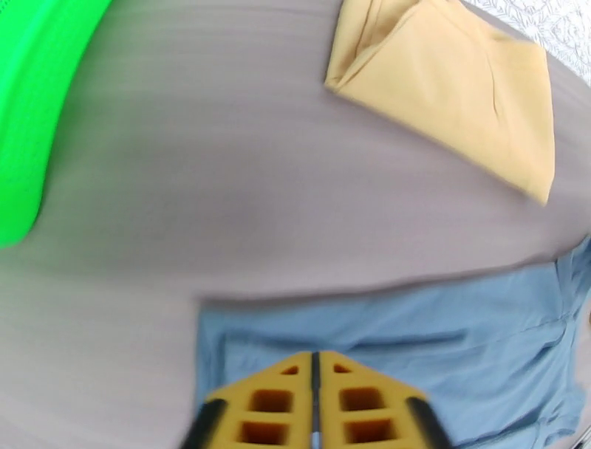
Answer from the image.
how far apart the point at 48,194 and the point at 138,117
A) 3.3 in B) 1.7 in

A)

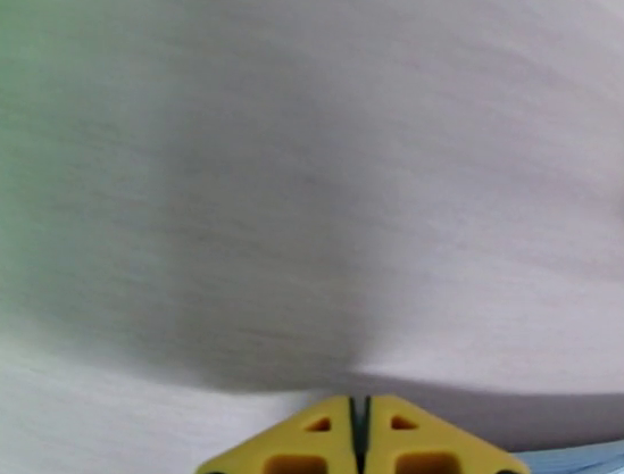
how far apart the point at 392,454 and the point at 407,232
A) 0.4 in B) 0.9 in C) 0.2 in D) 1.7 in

D)

